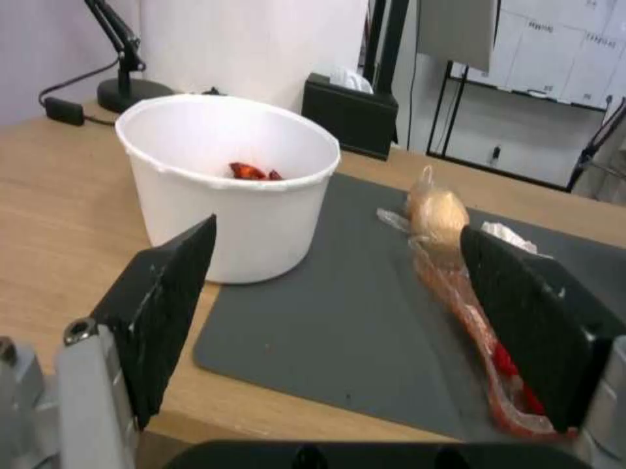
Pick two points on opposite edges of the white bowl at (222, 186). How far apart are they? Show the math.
Real size: about 17.7 cm
Edge pixels: (127, 153), (317, 219)
Apparent size = sqrt((317 - 127)^2 + (219 - 153)^2) = 201 px
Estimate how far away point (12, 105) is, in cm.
81.8
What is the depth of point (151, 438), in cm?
21.6
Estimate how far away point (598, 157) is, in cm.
191.0
